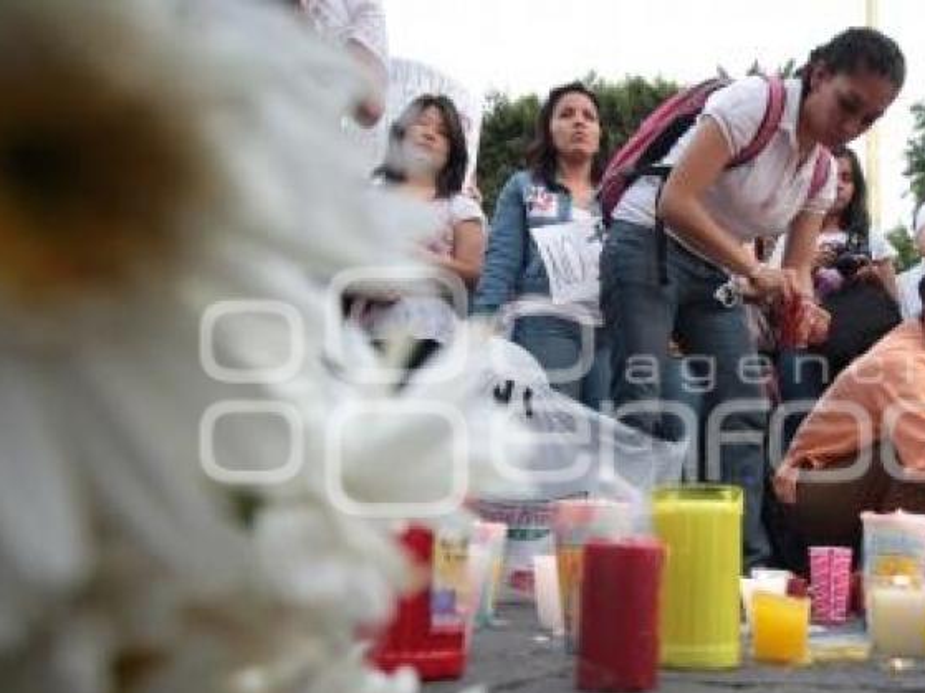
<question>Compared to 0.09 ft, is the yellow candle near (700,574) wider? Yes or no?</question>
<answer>Yes.</answer>
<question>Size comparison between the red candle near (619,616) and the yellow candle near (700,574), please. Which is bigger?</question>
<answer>yellow candle</answer>
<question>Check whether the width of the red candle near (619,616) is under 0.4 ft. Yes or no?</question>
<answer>Yes.</answer>
